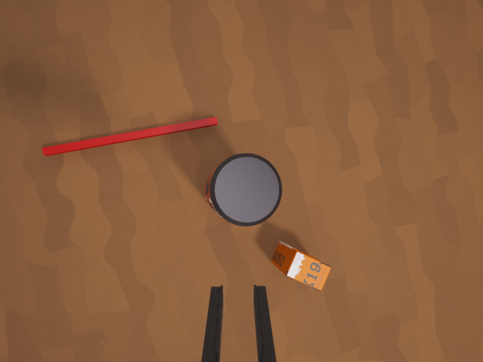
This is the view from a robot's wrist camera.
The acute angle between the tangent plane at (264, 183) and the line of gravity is 90°.
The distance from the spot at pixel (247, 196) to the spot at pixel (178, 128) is 153 millimeters.
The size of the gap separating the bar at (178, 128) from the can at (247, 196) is 51 millimeters.
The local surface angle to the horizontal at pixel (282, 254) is 90°.
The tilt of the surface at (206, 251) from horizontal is 0°.
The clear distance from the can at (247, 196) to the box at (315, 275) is 61 millimeters.
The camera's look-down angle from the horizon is 80°.
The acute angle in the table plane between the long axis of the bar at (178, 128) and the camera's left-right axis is 12°.
